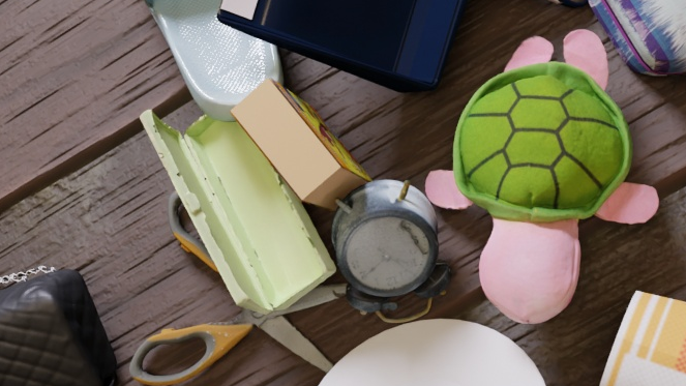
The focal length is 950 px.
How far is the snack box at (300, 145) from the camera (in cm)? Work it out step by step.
Endpoints: (252, 90), (343, 198)
Real size ≈ 11.3 cm
Size in the image = √((343 − 252)² + (198 − 90)²) = 141 px
Distance = focal length × real size ÷ size in the image = 950 × 11.3 ÷ 141 = 76.1 cm
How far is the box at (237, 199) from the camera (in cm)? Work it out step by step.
Endpoints: (151, 112), (259, 311)
Real size ≈ 18.8 cm
Size in the image = √((259 − 151)² + (311 − 112)²) = 226 px
Distance = focal length × real size ÷ size in the image = 950 × 18.8 ÷ 226 = 79.0 cm
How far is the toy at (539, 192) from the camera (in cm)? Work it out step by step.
Endpoints: (597, 34), (434, 204)
Real size ≈ 18.6 cm
Size in the image = √((597 − 434)² + (204 − 34)²) = 236 px
Distance = focal length × real size ÷ size in the image = 950 × 18.6 ÷ 236 = 74.9 cm
